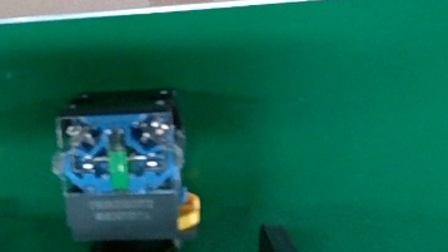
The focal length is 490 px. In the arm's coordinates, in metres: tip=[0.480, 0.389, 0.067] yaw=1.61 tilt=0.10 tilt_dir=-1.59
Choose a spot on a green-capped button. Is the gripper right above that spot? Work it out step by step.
Green-capped button: pixel (123, 196)
Going straight down, the gripper lands at: (121, 237)
Gap right in the image: about 0.003 m
Gap up in the image: about 0.021 m
Image right, in the arm's axes = (cos(yaw), sin(yaw)) = (cos(1.61), sin(1.61)) = (-0.039, 0.999)
Image up, in the arm's axes = (-sin(yaw), cos(yaw)) = (-0.999, -0.039)
Move = gap right * image right + gap up * image up = 0.003 * (-0.039, 0.999) + 0.021 * (-0.999, -0.039) = (-0.021, 0.002) m
New position = tip + move = (0.480, 0.389) + (-0.021, 0.002) = (0.459, 0.391) m
Distance to move = sqrt((-0.021)^2 + 0.002^2) = 0.021 m
Lined up (within 0.02 m)? 0.021 >= 0.02, so no
